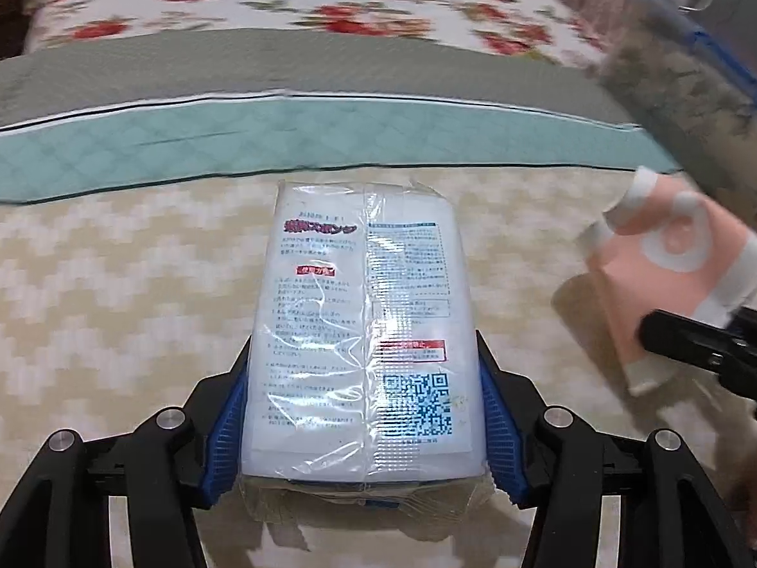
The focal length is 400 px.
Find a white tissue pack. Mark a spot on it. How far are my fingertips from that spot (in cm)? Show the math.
Where the fingertips would meet: at (365, 350), depth: about 13.1 cm
White tissue pack: at (363, 362), depth: about 9.5 cm
Ahead = object depth - fingertip depth = 9.5 - 13.1 = -3.6 cm
Right of the fingertips: about 0.0 cm
Down from the fingertips: about -0.7 cm
Straight-line distance = sqrt(ahead^2 + right^2 + down^2) = sqrt((-3.6)^2 + 0.0^2 + (-0.7)^2) = 3.7 cm
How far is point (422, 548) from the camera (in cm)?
10.4
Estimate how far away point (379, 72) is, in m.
0.316
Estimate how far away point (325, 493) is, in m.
0.086
